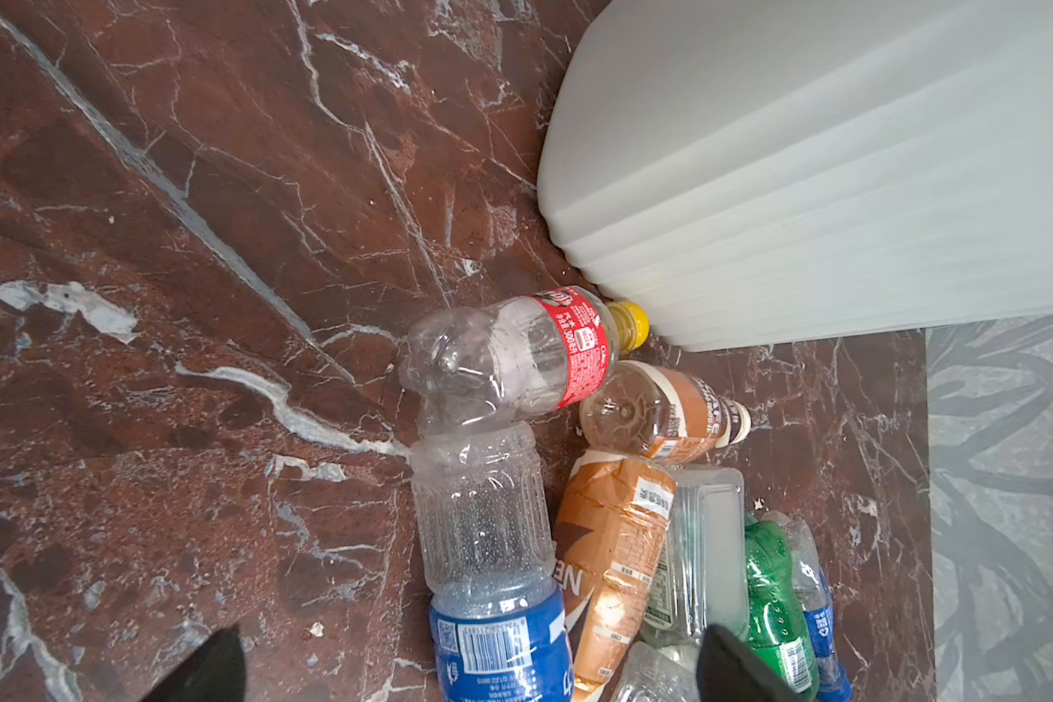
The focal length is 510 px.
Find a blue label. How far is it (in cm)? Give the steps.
Location: (505, 658)
Edge pixels: (438, 678), (570, 658)
Apparent span = √((570 − 438)² + (678 − 658)²) = 134 px
True span ≈ 5.9 cm
Depth = focal length × true span / apparent span = 510 × 5.9 / 134 = 22.5 cm
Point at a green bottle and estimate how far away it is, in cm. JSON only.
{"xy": [780, 643], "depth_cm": 33.0}
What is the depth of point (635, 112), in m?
0.255
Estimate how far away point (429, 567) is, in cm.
23.2
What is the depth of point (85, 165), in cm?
20.3
